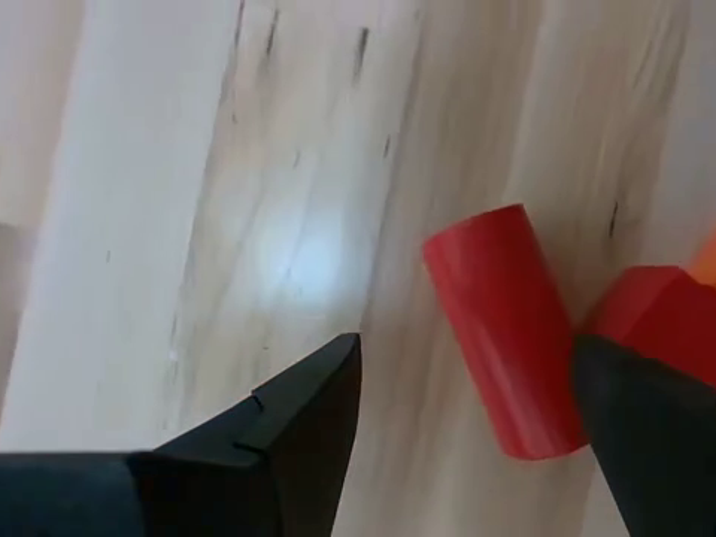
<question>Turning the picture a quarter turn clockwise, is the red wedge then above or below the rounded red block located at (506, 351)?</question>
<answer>below</answer>
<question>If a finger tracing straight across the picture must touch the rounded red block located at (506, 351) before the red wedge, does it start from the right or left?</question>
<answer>left</answer>
